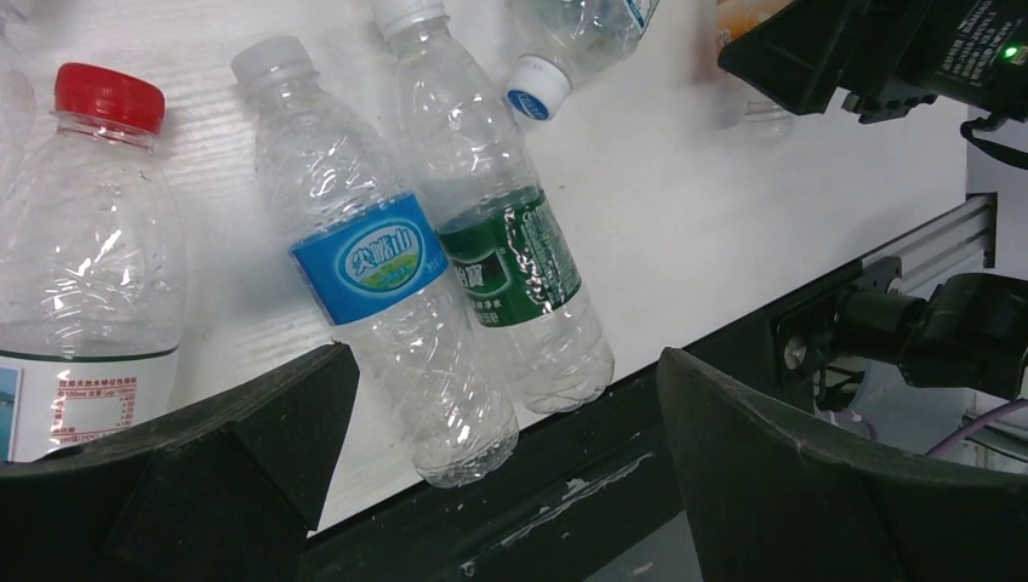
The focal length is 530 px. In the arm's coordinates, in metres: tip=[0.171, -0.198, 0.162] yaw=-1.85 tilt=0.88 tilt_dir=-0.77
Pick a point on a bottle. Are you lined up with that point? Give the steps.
Bottle: pixel (341, 203)
Spot straight below the gripper: (405, 306)
Gap right in the image ≈ -0.026 m
Gap up in the image ≈ 0.046 m
Image right, in the arm's axes = (cos(yaw), sin(yaw)) = (cos(-1.85), sin(-1.85)) = (-0.276, -0.961)
Image up, in the arm's axes = (-sin(yaw), cos(yaw)) = (0.961, -0.276)
Move = gap right × image right + gap up × image up = -0.026 × (-0.276, -0.961) + 0.046 × (0.961, -0.276) = (0.051, 0.012) m
Goal = tip + move = (0.171, -0.198) + (0.051, 0.012) = (0.222, -0.186) m
Length of the move = √(0.051² + 0.012²) = 0.052 m
Lined up (within 0.02 m)? 0.052 ≥ 0.02, so no
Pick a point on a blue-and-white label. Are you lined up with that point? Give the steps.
Blue-and-white label: pixel (369, 263)
Spot straight below the gripper: (405, 306)
Gap right in the image ≈ -0.015 m
Gap up in the image ≈ 0.021 m
Image right, in the arm's axes = (cos(yaw), sin(yaw)) = (cos(-1.85), sin(-1.85)) = (-0.276, -0.961)
Image up, in the arm's axes = (-sin(yaw), cos(yaw)) = (0.961, -0.276)
Move = gap right × image right + gap up × image up = -0.015 × (-0.276, -0.961) + 0.021 × (0.961, -0.276) = (0.024, 0.009) m
Goal = tip + move = (0.171, -0.198) + (0.024, 0.009) = (0.195, -0.189) m
Length of the move = √(0.024² + 0.009²) = 0.026 m
Lined up (within 0.02 m)? 0.026 ≥ 0.02, so no
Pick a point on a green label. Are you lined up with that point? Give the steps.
Green label: pixel (504, 247)
Spot straight below the gripper: (405, 306)
Gap right in the image ≈ 0.051 m
Gap up in the image ≈ 0.025 m
Image right, in the arm's axes = (cos(yaw), sin(yaw)) = (cos(-1.85), sin(-1.85)) = (-0.276, -0.961)
Image up, in the arm's axes = (-sin(yaw), cos(yaw)) = (0.961, -0.276)
Move = gap right × image right + gap up × image up = 0.051 × (-0.276, -0.961) + 0.025 × (0.961, -0.276) = (0.010, -0.056) m
Goal = tip + move = (0.171, -0.198) + (0.010, -0.056) = (0.181, -0.254) m
Length of the move = √(0.010² + (-0.056)²) = 0.057 m
Lined up (within 0.02 m)? 0.057 ≥ 0.02, so no
